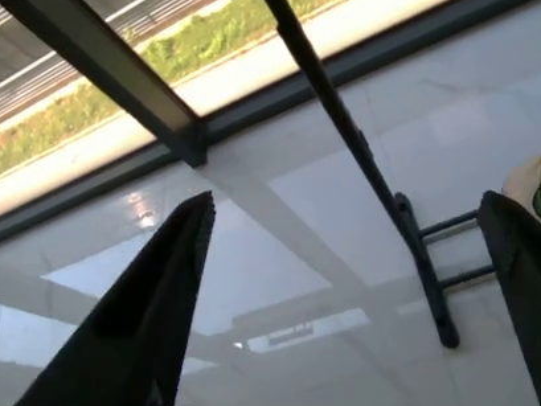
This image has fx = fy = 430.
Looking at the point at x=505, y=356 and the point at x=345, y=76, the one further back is the point at x=345, y=76.
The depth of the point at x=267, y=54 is 1.23 m.
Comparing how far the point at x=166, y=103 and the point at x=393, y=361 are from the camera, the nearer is the point at x=393, y=361.
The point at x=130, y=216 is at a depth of 1.32 m.
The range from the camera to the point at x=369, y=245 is 0.94 m.
